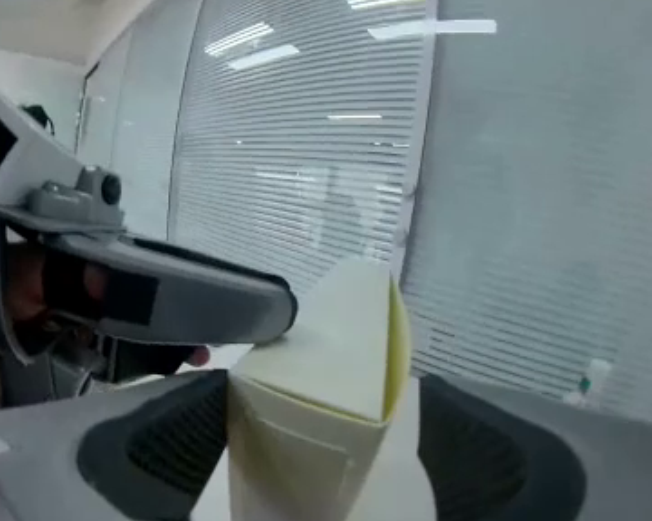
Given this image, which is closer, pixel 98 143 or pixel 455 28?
pixel 455 28

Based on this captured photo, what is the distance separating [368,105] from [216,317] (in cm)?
69.4

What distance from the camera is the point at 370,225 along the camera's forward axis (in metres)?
0.675

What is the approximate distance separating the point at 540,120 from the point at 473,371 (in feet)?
1.854

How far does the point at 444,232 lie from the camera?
0.583 metres

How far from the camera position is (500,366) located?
0.542m

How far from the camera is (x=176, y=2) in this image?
42.55 inches

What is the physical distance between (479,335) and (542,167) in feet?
1.248

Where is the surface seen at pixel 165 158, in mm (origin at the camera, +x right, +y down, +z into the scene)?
(-787, -496, 1164)

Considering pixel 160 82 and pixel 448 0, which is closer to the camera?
pixel 448 0

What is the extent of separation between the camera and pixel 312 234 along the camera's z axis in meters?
0.770

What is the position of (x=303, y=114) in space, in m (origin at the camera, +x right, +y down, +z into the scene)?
(-0.064, -0.430, 0.741)

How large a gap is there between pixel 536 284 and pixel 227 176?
3.220 feet

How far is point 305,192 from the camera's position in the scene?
769mm

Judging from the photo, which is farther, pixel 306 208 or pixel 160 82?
pixel 160 82

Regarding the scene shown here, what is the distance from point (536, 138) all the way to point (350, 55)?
1.707ft

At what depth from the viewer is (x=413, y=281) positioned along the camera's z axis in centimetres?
63.2

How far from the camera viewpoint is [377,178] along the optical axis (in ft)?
2.131

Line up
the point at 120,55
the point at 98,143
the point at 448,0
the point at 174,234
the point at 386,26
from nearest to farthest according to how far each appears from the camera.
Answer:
the point at 448,0 → the point at 386,26 → the point at 174,234 → the point at 120,55 → the point at 98,143

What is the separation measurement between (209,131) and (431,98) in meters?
0.846

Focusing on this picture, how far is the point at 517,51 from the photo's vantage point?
43.4 cm

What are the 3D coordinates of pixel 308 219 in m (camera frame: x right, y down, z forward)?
(-0.049, -0.116, 0.770)

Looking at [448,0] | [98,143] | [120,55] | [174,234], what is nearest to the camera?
[448,0]
